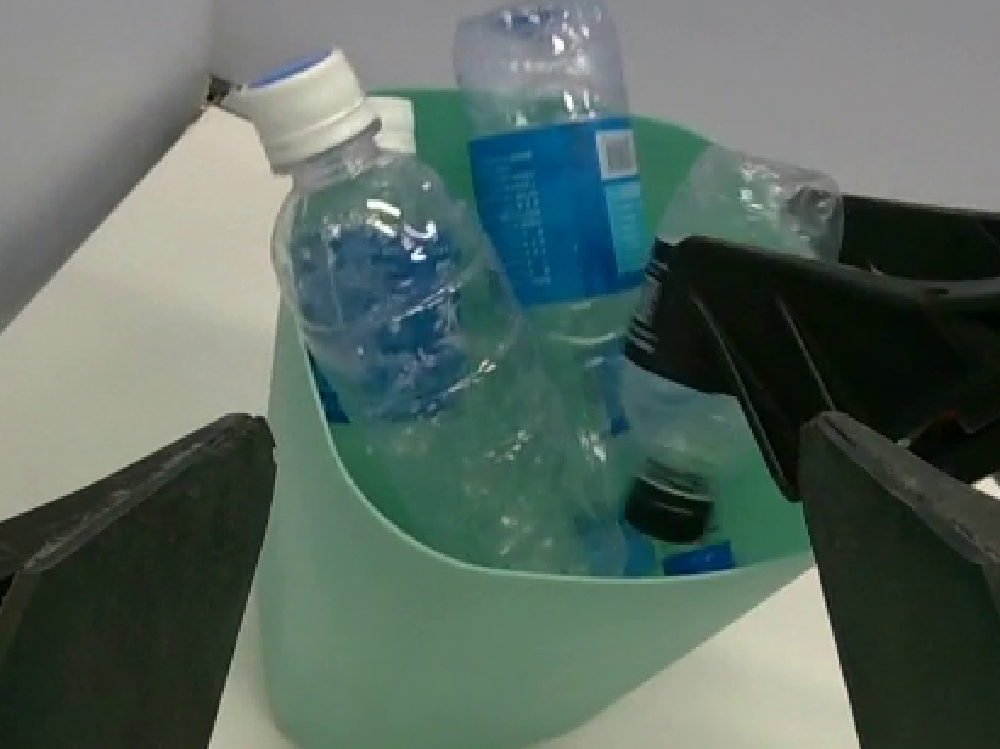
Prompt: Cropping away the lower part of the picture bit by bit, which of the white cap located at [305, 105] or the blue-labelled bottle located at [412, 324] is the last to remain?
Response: the white cap

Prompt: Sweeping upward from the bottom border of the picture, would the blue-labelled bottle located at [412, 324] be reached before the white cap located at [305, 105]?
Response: yes

